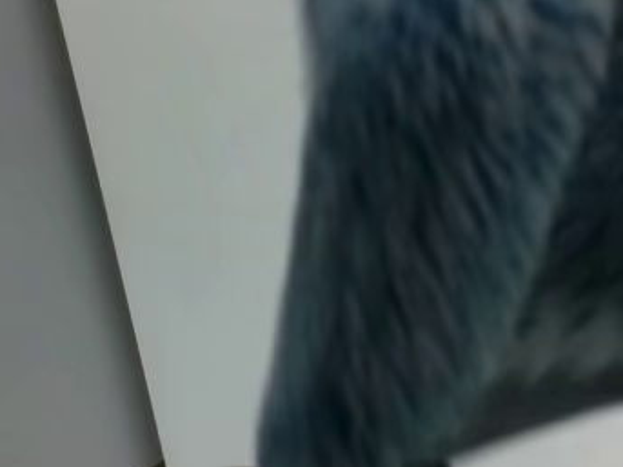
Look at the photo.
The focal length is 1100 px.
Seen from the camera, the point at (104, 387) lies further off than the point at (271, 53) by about 6.5cm.
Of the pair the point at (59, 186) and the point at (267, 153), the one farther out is the point at (59, 186).
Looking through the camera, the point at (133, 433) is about 32.2cm away.
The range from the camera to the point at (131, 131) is 28.5cm.
